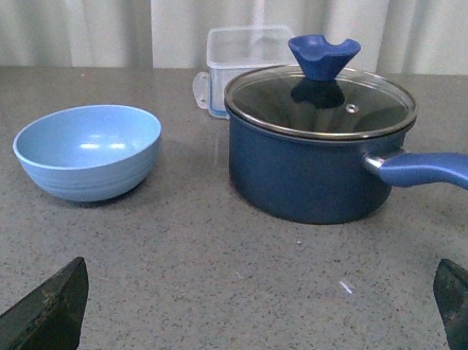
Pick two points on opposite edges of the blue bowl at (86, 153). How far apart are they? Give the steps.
True span ≈ 12.3 cm
Edge pixels: (15, 153), (157, 153)
Span in pixels = 157 - 15 = 142 px
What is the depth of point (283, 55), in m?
0.720
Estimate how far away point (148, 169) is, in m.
0.393
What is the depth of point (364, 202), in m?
0.358
